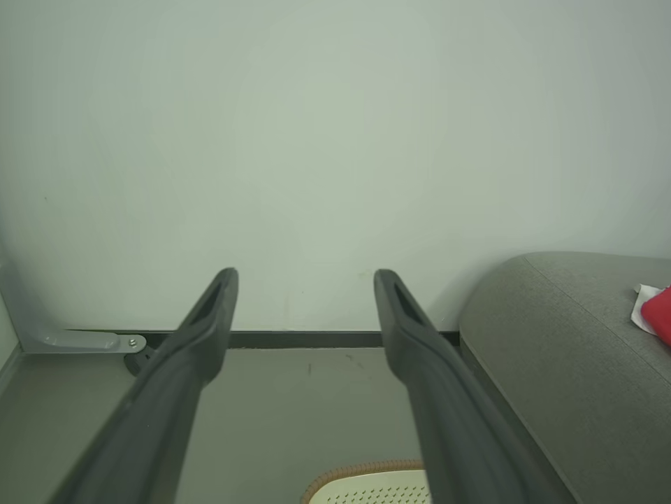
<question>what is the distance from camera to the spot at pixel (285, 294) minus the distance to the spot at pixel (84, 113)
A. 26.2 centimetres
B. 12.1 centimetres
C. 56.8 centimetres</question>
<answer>A</answer>
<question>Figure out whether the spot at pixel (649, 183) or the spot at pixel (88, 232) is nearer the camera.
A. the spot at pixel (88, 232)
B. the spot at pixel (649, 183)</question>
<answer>A</answer>
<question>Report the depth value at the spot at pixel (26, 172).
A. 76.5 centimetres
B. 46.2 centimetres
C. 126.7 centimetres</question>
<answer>B</answer>
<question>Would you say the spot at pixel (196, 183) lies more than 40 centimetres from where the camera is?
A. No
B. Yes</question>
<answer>B</answer>
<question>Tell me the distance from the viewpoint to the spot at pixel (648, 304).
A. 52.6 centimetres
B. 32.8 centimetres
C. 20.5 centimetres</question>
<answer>A</answer>
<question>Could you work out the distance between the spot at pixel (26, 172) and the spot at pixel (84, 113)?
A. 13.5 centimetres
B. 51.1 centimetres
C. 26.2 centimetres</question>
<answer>A</answer>
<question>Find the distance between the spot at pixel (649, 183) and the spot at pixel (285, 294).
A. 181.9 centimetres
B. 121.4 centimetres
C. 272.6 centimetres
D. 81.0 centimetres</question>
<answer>D</answer>
